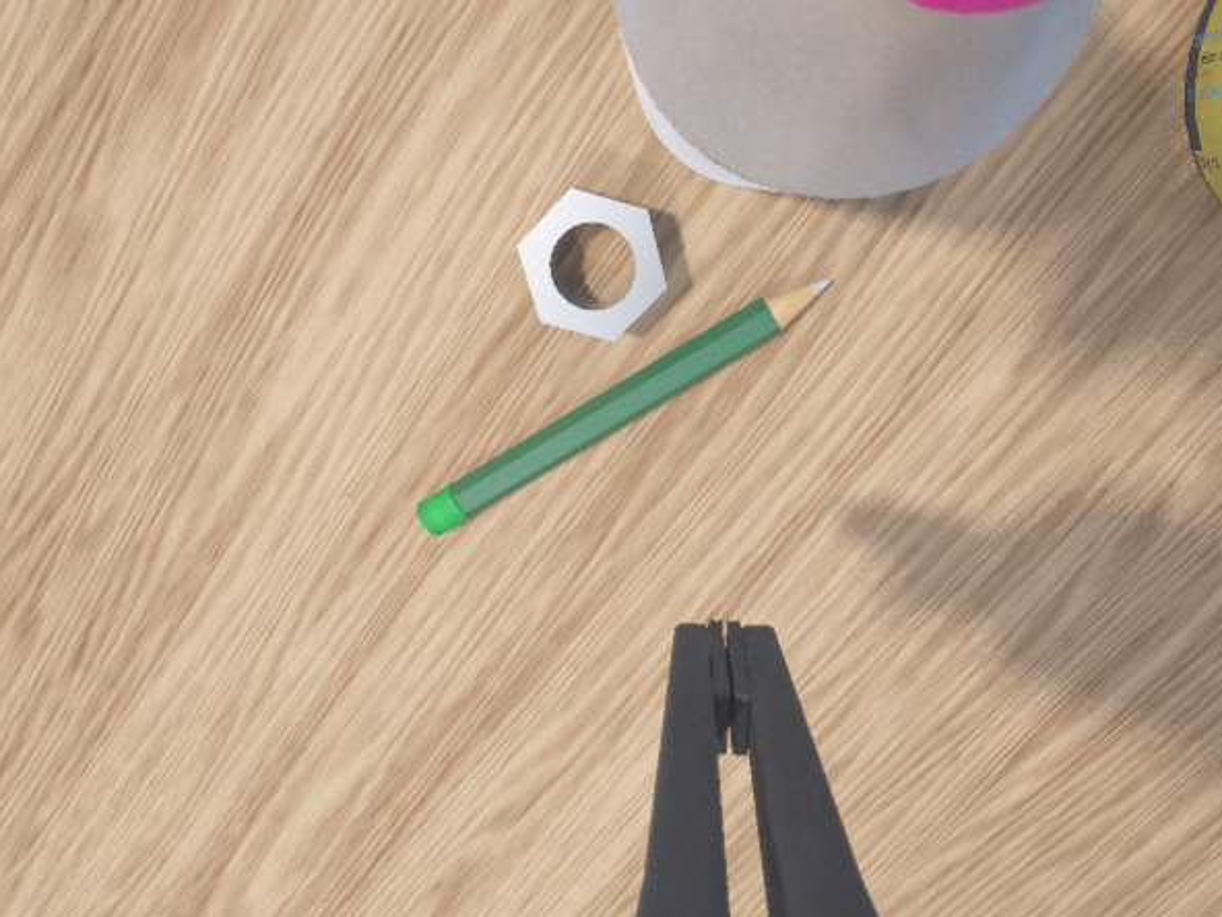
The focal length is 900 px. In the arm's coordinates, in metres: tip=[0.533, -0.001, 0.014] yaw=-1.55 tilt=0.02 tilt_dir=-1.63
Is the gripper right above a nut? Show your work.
Nut: pixel (550, 277)
Going straight down, the gripper lands at: (698, 459)
Offset right in the picture ≈ -0.039 m
Offset up in the picture ≈ 0.051 m
Picture right, in the arm's axes = (cos(yaw), sin(yaw)) = (cos(-1.55), sin(-1.55)) = (0.021, -1.000)
Picture up, in the arm's axes = (-sin(yaw), cos(yaw)) = (1.000, 0.021)
Move = offset right · picture right + offset up · picture up = -0.039 · (0.021, -1.000) + 0.051 · (1.000, 0.021) = (0.050, 0.040) m
New position = tip + move = (0.533, -0.001) + (0.050, 0.040) = (0.583, 0.039) m
Length of the move = √(0.050² + 0.040²) = 0.064 m
Lined up (within 0.02 m)? 0.064 ≥ 0.02, so no
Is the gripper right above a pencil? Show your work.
Pencil: pixel (614, 407)
Going straight down, the gripper lands at: (698, 459)
Offset right in the picture ≈ -0.024 m
Offset up in the picture ≈ 0.017 m
Picture right, in the arm's axes = (cos(yaw), sin(yaw)) = (cos(-1.55), sin(-1.55)) = (0.021, -1.000)
Picture up, in the arm's axes = (-sin(yaw), cos(yaw)) = (1.000, 0.021)
Move = offset right · picture right + offset up · picture up = -0.024 · (0.021, -1.000) + 0.017 · (1.000, 0.021) = (0.016, 0.024) m
New position = tip + move = (0.533, -0.001) + (0.016, 0.024) = (0.549, 0.023) m
Length of the move = √(0.016² + 0.024²) = 0.029 m
Lined up (within 0.02 m)? 0.029 ≥ 0.02, so no
